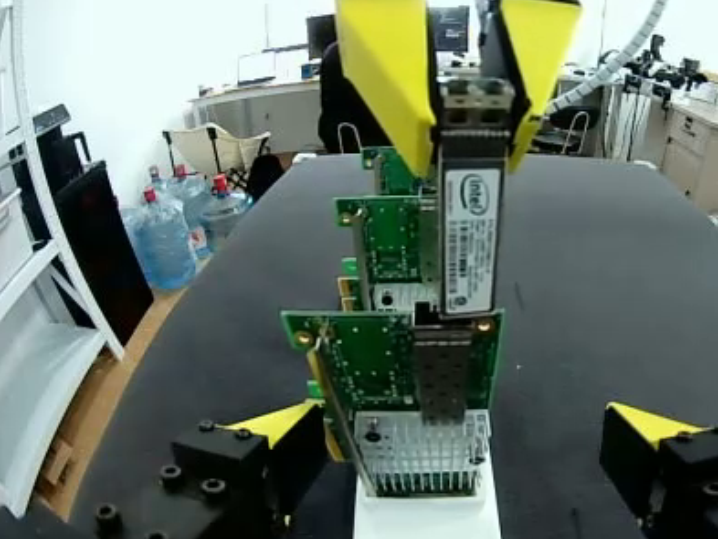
Prompt: camera to the point at (163, 399) distance pls
Response: Roughly 27.7 cm from the viewpoint.

Prompt: Guess how far the point at (496, 97) is from the lens.
Response: 7.5 cm or so.

Prompt: Looking at this photo, what's the depth of the point at (647, 229)?
Response: Around 38.9 cm.

